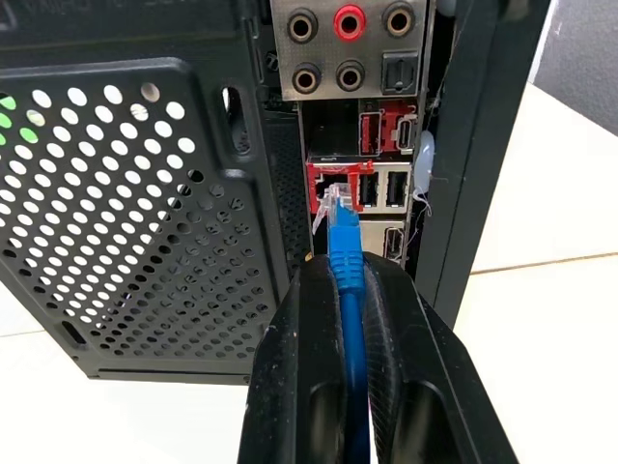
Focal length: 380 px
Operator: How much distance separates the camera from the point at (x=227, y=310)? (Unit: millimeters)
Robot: Somewhere near 166 mm.
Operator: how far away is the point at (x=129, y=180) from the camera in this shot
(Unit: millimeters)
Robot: Depth: 123 mm.
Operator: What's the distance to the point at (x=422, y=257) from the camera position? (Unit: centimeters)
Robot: 13.9 cm.
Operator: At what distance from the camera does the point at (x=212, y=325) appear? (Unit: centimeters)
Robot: Somewhere near 17.3 cm.
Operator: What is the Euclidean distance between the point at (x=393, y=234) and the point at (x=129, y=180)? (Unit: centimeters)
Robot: Approximately 9.1 cm.
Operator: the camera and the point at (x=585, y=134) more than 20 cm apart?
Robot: yep
